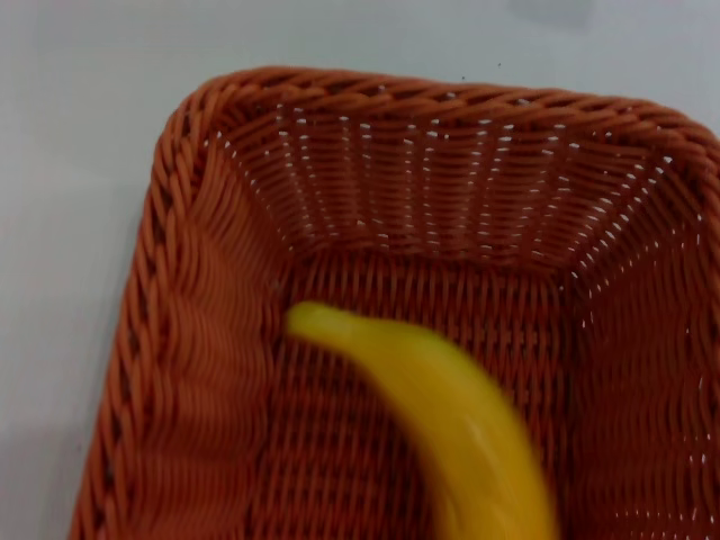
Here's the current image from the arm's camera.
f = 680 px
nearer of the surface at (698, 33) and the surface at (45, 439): surface at (45, 439)
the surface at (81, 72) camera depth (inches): 14
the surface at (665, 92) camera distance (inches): 13
